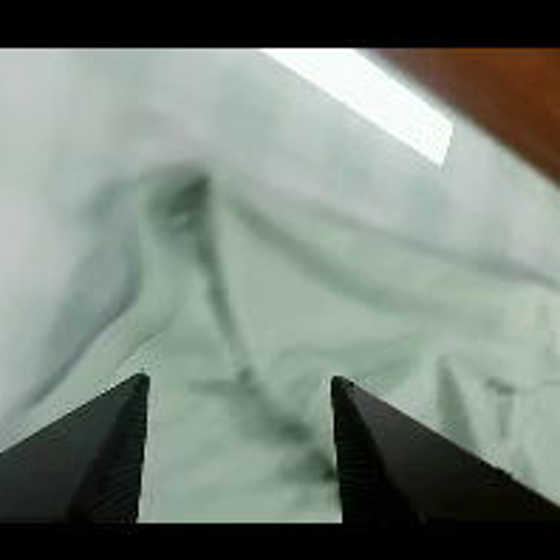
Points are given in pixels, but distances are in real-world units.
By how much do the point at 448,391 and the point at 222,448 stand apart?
19.6 centimetres

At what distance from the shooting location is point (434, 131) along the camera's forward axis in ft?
1.543

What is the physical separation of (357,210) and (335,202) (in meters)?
0.020

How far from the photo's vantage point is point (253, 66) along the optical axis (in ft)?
1.231

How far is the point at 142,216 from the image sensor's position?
34.5 centimetres

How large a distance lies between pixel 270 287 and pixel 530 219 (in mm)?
257

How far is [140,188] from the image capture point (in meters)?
0.337

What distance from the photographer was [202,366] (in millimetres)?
368

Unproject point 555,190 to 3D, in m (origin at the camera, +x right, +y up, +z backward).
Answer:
(0.226, 0.073, -0.569)

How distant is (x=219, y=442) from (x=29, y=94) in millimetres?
205

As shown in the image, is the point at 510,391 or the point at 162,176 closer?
the point at 162,176

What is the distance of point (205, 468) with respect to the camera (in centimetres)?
37.2

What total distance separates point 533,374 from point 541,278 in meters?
0.079

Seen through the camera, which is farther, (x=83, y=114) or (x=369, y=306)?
(x=369, y=306)

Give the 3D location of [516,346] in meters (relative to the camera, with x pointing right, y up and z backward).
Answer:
(0.187, -0.053, -0.547)

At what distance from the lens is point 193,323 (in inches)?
14.33

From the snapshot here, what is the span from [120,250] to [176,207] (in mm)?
37

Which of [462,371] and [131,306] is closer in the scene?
[131,306]

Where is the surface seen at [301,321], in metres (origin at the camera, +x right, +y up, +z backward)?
(0.013, -0.025, -0.410)

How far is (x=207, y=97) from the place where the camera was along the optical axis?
0.358 m

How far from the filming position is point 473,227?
1.644 feet
